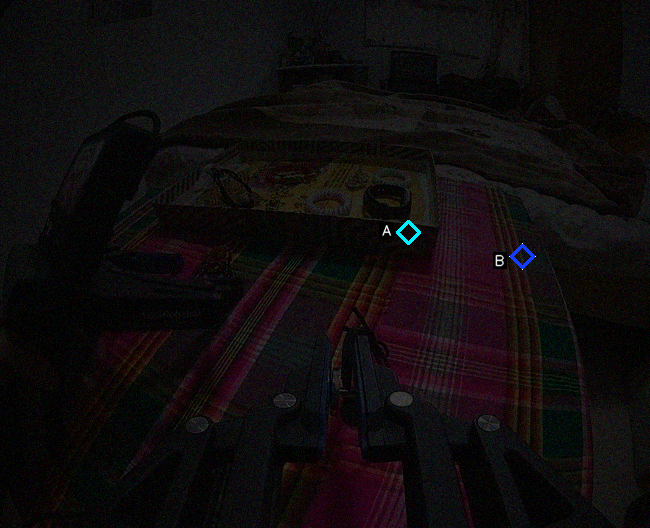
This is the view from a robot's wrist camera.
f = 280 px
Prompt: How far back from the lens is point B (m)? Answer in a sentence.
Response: Its depth is about 0.245 metres.

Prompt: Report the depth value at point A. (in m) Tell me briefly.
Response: Depth: 0.234 metres.

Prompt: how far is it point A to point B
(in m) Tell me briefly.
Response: roughly 0.137 metres

